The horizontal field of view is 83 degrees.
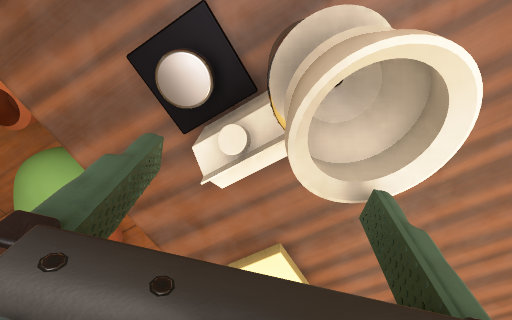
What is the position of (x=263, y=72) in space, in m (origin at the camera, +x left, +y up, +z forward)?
(-0.009, 0.100, 0.331)

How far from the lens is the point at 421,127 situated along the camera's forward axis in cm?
16.5

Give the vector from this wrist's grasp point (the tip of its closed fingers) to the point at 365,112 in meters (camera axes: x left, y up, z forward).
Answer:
(-0.068, 0.042, 0.040)

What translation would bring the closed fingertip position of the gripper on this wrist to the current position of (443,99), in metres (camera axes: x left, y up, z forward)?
(-0.088, 0.040, -0.009)

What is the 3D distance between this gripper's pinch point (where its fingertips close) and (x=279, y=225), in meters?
0.289

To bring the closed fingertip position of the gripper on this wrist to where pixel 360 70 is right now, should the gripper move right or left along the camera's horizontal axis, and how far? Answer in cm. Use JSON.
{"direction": "right", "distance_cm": 6.2}

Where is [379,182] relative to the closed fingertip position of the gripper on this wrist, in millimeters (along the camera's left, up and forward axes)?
(-65, -3, 12)

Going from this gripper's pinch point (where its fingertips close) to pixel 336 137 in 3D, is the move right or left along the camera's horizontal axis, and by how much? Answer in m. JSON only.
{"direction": "right", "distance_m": 0.048}

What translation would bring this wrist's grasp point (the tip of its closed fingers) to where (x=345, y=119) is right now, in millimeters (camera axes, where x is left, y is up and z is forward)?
(-56, 38, 44)

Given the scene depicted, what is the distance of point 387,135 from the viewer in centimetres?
18.4

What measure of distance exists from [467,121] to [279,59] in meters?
0.107

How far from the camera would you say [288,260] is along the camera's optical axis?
436mm

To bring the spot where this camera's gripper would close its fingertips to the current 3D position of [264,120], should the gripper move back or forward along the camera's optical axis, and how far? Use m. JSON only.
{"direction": "forward", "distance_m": 0.131}

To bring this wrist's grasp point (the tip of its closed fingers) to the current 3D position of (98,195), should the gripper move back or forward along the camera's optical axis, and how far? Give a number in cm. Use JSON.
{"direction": "back", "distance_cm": 5.9}

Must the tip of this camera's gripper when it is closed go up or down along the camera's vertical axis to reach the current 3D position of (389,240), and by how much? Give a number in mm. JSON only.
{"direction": "down", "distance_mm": 25}

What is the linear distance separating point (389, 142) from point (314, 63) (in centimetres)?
8.0

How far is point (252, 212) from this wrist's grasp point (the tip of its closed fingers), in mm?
275

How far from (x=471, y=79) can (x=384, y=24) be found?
73 mm

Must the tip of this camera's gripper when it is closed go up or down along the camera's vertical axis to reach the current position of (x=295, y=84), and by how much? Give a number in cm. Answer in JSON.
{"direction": "up", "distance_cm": 4.9}

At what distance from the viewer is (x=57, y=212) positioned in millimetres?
82
